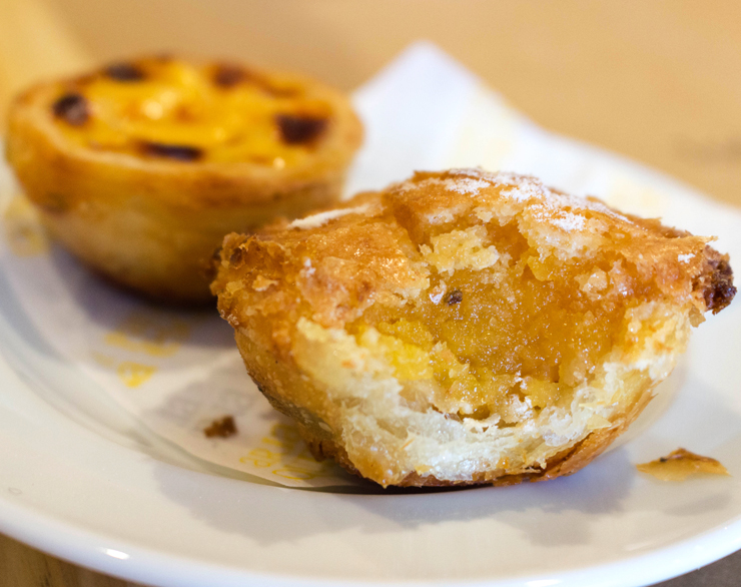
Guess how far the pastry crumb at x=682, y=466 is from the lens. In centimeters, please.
14.0

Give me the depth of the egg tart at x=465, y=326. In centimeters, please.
14.1

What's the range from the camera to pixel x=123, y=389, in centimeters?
18.0

